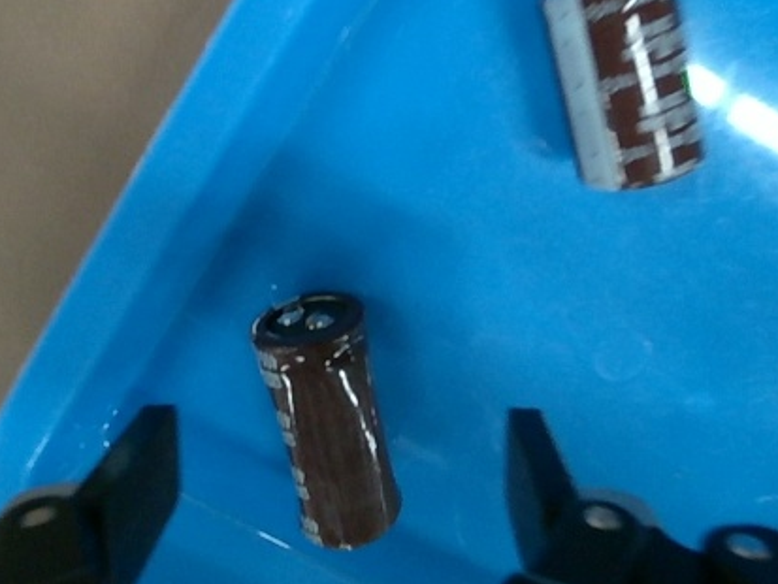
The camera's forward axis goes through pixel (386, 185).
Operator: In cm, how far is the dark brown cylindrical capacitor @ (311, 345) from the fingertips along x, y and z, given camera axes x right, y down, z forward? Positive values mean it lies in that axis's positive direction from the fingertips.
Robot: -0.8, -2.4, 1.0
